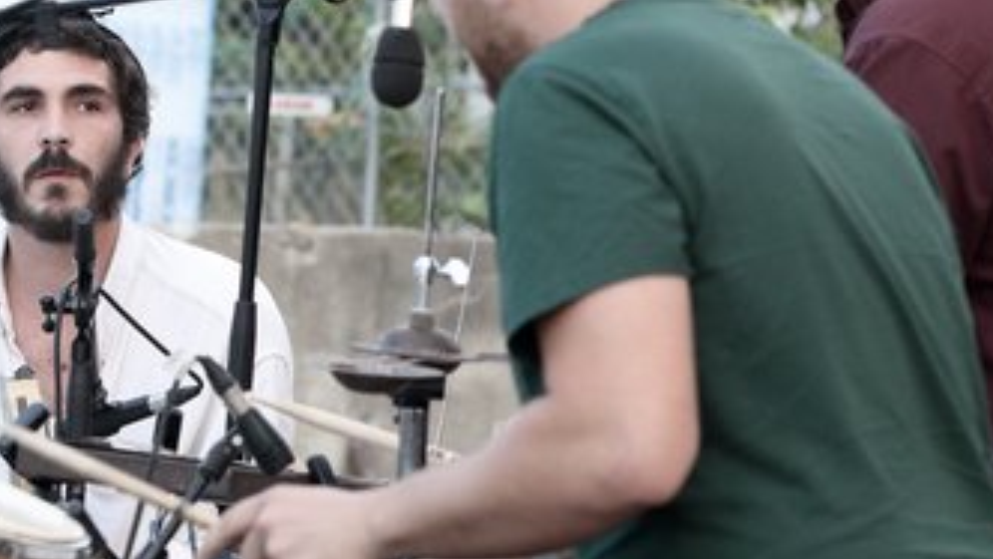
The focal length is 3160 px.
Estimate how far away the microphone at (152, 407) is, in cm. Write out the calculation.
Opposite edges: (92, 417), (201, 393)
Real size across the view ≈ 15.7 cm
Size in pixels = √((201 − 92)² + (417 − 393)²) = 112 px
Distance from the camera = focal length × real size / size in pixels = 3160 × 15.7 / 112 = 443.0 cm
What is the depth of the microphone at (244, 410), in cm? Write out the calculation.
Opposite edges: (197, 357), (286, 471)
Real size across the view ≈ 17.6 cm
Size in pixels = √((286 − 197)² + (471 − 357)²) = 145 px
Distance from the camera = focal length × real size / size in pixels = 3160 × 17.6 / 145 = 383.6 cm
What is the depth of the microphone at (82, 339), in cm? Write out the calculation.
Opposite edges: (89, 210), (80, 440)
Real size across the view ≈ 33.7 cm
Size in pixels = √((89 − 80)² + (440 − 210)²) = 230 px
Distance from the camera = focal length × real size / size in pixels = 3160 × 33.7 / 230 = 463.0 cm
